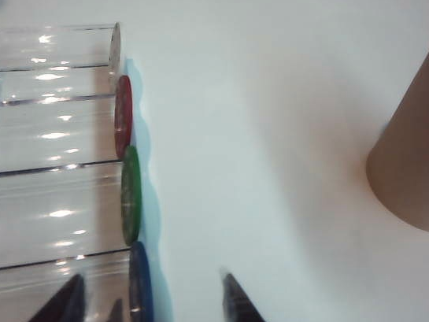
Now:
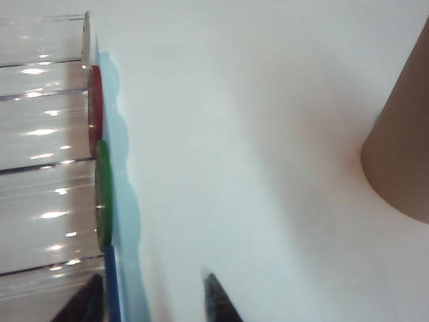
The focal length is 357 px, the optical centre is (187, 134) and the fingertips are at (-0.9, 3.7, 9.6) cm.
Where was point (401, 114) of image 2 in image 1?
[404, 130]
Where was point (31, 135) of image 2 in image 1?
[62, 136]
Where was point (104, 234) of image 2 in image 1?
[132, 229]
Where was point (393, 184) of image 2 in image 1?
[395, 193]
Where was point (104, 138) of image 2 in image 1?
[132, 144]
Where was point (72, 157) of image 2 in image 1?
[100, 158]
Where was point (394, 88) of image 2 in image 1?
[400, 106]
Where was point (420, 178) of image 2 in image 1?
[420, 189]
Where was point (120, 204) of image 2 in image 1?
[145, 202]
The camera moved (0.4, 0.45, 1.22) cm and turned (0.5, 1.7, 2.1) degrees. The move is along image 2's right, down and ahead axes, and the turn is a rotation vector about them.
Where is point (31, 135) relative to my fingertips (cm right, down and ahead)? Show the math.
Same point in image 1: (62, 136)
Lens distortion: small
Without the rotation = (62, 136) rotated by (-0.5, -1.7, -2.1) degrees = (50, 144)
Shift in x = 50 − 31 = 19 px
Pixels from centre = 50 − 187 = -137 px
Depth = (focal length × move right − pixels from centre × move ahead) ÷ shift = (357 × 0.4 − (-137) × 1.22) ÷ 19 = (142.8 − (-167.14)) ÷ 19 = 309.94 ÷ 19 = 16.3 cm
Right of the camera = (x − centre x) × depth ÷ focal length = (31 − 187) × 16.3 ÷ 357 = -7.1 cm
Down from the camera = (y − centre y) × depth ÷ focal length = (135 − 134) × 16.3 ÷ 357 = 0.0 cm
Offset = (right, down, depth) − fingertips = (-7.1, 0.0, 16.3) − (-0.9, 3.7, 9.6) = (-6.2, -3.7, 6.7) cm
Would closing now pinch that exact spot? no
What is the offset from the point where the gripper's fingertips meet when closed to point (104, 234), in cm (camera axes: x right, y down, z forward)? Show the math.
Same point in image 1: (132, 229)
Lens distortion: small
Without the rotation = (132, 229) rotated by (-0.5, -1.7, -2.1) degrees = (125, 235)
Shift in x = 125 − 104 = 21 px
Pixels from centre = 125 − 187 = -62 px
Depth = (focal length × move right − pixels from centre × move ahead) ÷ shift = (357 × 0.4 − (-62) × 1.22) ÷ 21 = (142.8 − (-75.64)) ÷ 21 = 218.44 ÷ 21 = 10.4 cm
Right of the camera = (x − centre x) × depth ÷ focal length = (104 − 187) × 10.4 ÷ 357 = -2.4 cm
Down from the camera = (y − centre y) × depth ÷ focal length = (234 − 134) × 10.4 ÷ 357 = 2.9 cm
Offset = (right, down, depth) − fingertips = (-2.4, 2.9, 10.4) − (-0.9, 3.7, 9.6) = (-1.5, -0.8, 0.8) cm
Would closing now pinch that exact spot? maybe
